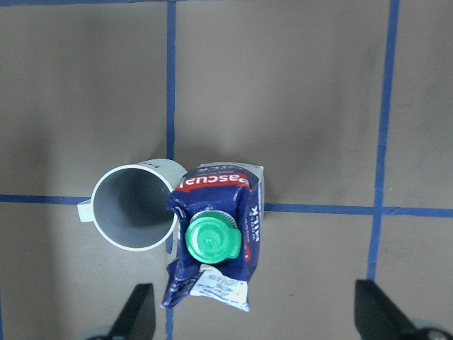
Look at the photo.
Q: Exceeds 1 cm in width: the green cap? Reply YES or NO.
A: YES
